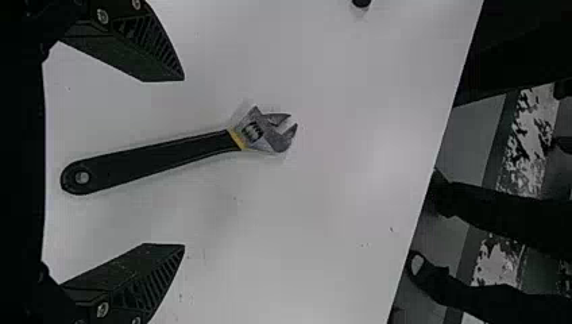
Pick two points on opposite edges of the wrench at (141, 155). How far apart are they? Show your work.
Physical size ~ 16.8 cm
Edge pixels: (62, 173), (276, 127)
Size in pixels = sqrt((276 - 62)**2 + (173 - 127)**2) = 219 px
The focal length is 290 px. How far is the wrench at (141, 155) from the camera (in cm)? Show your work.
Distance = focal length * physical size / size in pixels = 290 * 16.8 / 219 = 22.2 cm
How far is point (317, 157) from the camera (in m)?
0.30
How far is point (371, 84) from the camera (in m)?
0.35
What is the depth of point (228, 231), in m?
0.26
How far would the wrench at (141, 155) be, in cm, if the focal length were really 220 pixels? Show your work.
Distance = focal length * physical size / size in pixels = 220 * 16.8 / 219 = 16.9 cm
